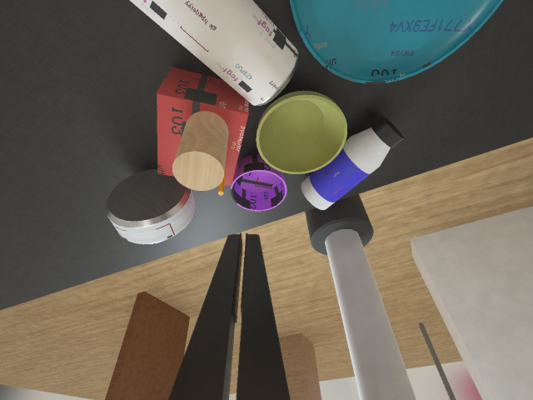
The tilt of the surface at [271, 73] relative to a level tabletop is 16 degrees.
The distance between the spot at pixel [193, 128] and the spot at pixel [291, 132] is 12 cm.
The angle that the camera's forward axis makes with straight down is 45 degrees.
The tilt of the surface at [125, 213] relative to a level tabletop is 90 degrees.
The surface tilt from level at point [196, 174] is 0 degrees.
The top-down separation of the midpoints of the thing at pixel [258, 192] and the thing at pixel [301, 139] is 8 cm.
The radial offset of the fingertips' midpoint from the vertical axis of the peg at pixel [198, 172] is 4 cm.
